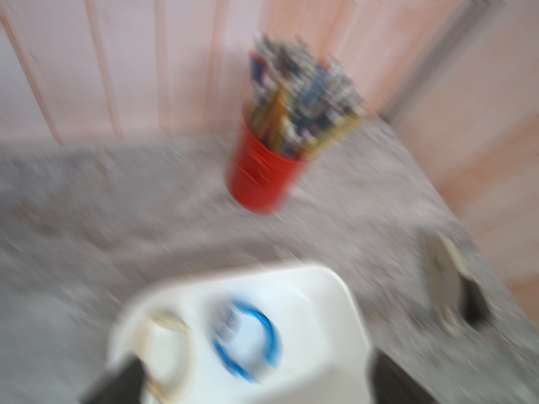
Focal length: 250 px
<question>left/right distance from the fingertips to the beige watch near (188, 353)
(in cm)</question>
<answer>Left: 7.2 cm</answer>
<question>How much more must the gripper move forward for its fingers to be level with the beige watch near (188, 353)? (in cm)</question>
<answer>11.0 cm</answer>
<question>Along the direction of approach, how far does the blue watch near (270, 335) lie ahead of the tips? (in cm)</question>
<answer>13.4 cm</answer>
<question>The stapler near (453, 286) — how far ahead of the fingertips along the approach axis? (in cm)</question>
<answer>23.6 cm</answer>
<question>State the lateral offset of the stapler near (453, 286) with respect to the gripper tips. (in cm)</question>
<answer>Right: 30.2 cm</answer>
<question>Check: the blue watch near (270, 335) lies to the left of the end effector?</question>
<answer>No</answer>
